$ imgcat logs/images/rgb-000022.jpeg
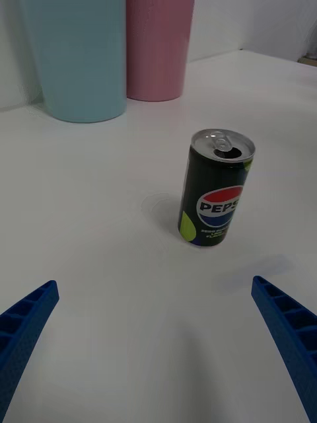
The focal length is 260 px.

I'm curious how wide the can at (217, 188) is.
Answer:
0.049 m
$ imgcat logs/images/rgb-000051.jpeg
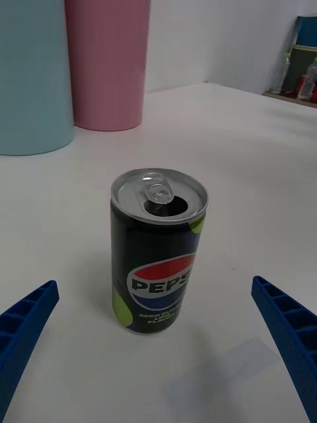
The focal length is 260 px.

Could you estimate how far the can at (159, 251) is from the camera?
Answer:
0.130 m
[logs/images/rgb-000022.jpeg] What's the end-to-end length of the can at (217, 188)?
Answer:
0.113 m
